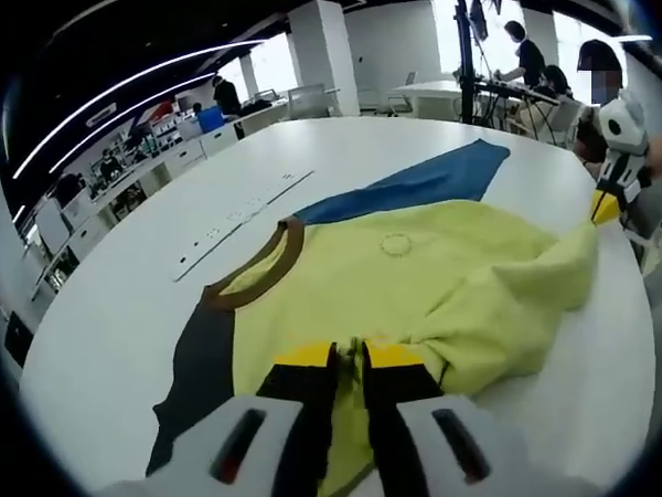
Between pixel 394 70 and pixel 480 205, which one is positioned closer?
pixel 480 205

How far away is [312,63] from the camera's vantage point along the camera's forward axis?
3175 mm

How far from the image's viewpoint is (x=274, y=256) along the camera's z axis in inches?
9.55

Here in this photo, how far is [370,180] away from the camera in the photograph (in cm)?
33.9

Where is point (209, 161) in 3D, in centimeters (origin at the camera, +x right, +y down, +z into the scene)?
(-43.4, -30.0, 69.8)

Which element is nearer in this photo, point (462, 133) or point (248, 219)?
point (248, 219)

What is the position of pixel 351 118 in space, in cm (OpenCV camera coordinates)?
(6.5, -44.6, 71.0)

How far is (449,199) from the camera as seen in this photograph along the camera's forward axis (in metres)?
0.26

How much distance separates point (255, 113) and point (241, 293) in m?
2.56

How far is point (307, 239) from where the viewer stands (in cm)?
25.3

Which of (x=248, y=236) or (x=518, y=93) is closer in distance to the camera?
(x=248, y=236)

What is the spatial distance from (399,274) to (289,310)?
0.323ft

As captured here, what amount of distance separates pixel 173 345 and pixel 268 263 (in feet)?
0.45

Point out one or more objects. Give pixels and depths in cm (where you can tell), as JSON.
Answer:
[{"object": "white table", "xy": [116, 316]}, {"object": "brown collar", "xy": [264, 274], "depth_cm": 22.4}, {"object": "long white strip", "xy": [242, 222], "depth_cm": 32.2}, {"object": "dark blue template", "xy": [424, 183], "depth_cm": 29.3}, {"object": "yellow garment", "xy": [424, 283], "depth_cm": 18.0}]

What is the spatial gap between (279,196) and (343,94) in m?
4.18

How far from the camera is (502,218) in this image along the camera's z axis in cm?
19.8

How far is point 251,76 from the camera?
4450 mm

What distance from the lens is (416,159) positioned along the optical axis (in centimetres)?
37.2
